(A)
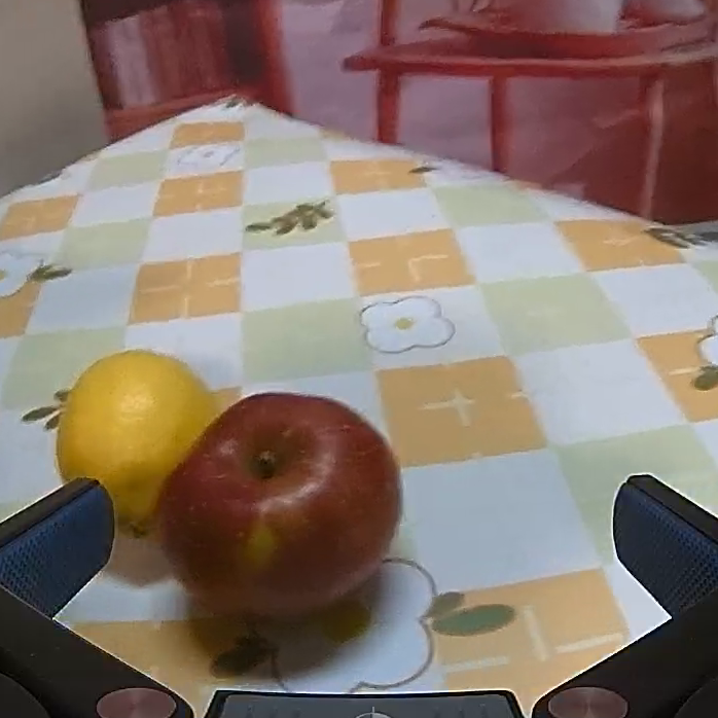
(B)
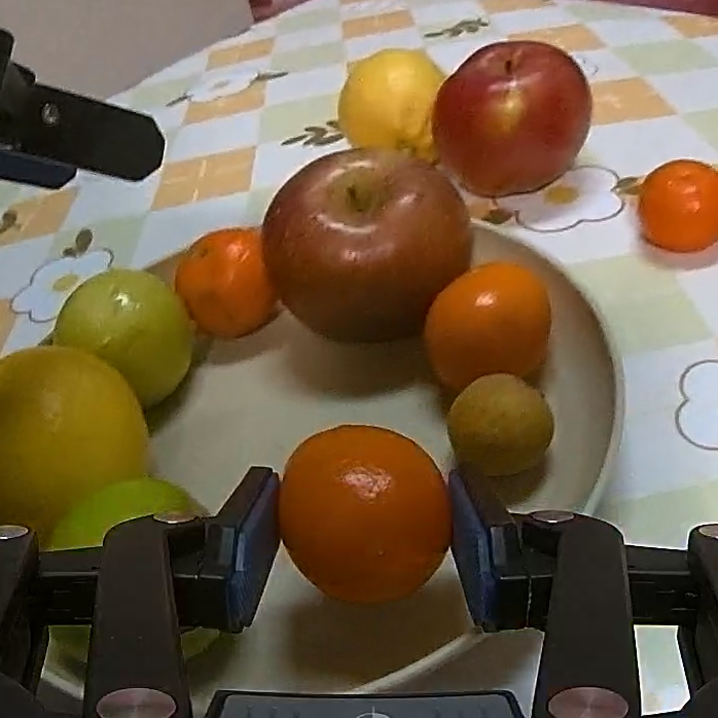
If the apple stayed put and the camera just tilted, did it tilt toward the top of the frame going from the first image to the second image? No
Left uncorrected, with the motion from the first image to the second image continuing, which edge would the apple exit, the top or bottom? Top
